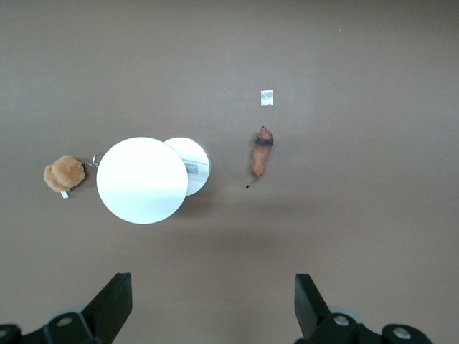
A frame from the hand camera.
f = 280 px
Question: the plush toy at x=64, y=175 broader than 14 cm
(yes/no)
Answer: No.

Question: dist the plush toy at x=64, y=175 to the white round stand at x=195, y=157 (centimetres)? Number only.
Answer: 26.0

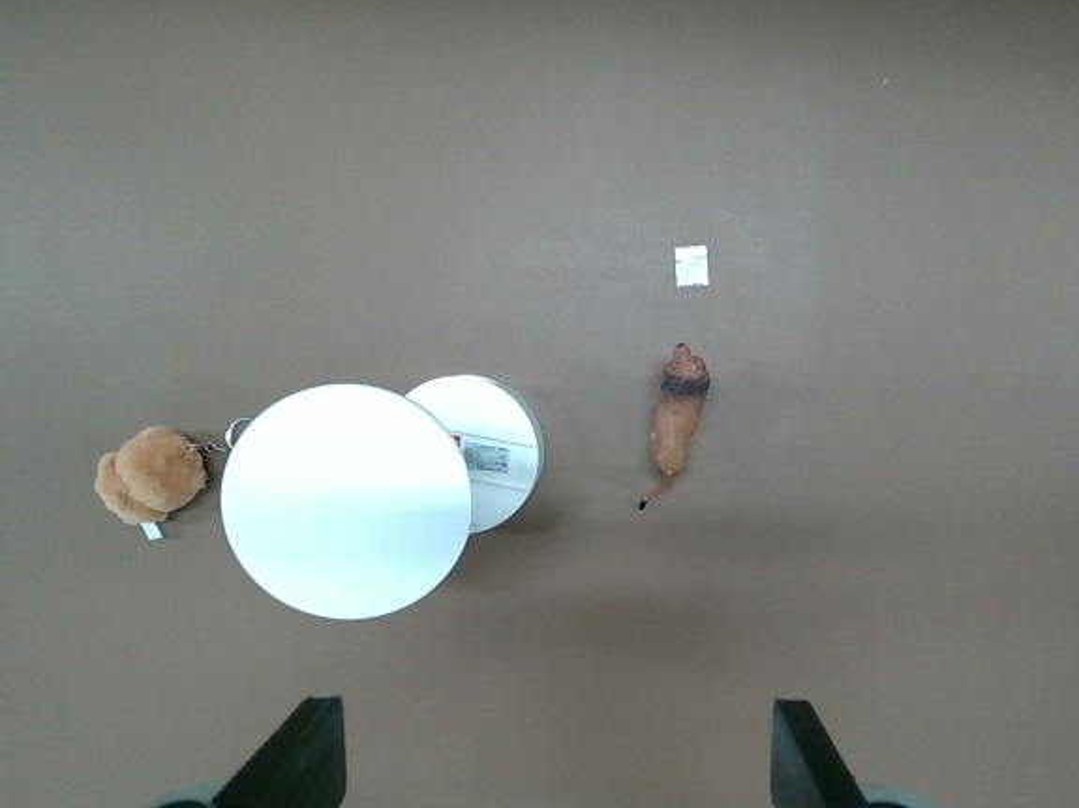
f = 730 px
Question: dist the plush toy at x=152, y=478 to the white round stand at x=485, y=415 (centimetres)? Number only.
Answer: 24.9

